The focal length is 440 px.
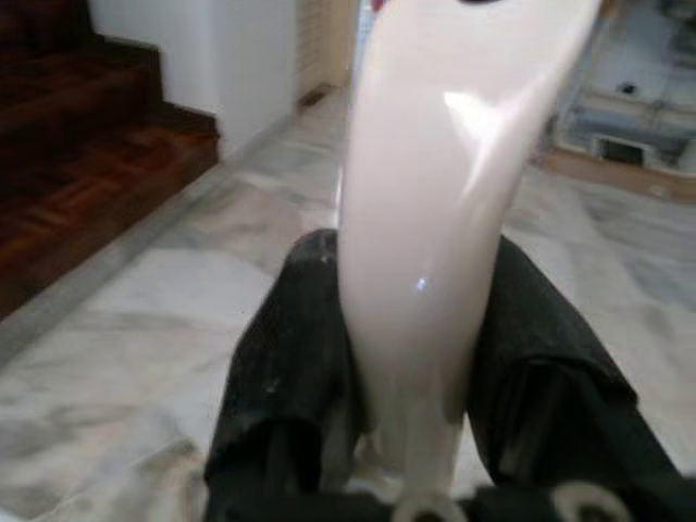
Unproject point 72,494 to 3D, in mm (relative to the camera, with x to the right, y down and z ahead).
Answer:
(-478, 415, 760)

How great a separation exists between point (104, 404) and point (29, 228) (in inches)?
15.83

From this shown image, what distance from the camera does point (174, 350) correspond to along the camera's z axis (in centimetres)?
94.2

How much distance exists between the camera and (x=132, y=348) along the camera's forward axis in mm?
936

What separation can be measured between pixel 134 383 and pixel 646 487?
962 mm

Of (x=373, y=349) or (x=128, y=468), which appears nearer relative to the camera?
(x=373, y=349)

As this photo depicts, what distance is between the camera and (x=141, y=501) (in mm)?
756

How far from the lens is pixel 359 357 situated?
6.4cm

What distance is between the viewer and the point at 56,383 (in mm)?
862

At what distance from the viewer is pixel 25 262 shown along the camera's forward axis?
33.66 inches

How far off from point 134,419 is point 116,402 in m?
0.051

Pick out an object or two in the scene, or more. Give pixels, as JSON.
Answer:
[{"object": "dustpan handle", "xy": [435, 218]}]

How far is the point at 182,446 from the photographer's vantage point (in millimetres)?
808

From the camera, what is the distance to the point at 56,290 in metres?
0.930

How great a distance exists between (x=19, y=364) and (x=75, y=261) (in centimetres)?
22.9

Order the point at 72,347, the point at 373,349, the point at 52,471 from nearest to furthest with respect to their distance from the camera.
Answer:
the point at 373,349, the point at 52,471, the point at 72,347

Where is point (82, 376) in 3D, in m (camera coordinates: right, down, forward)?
(-0.534, 0.245, 0.877)
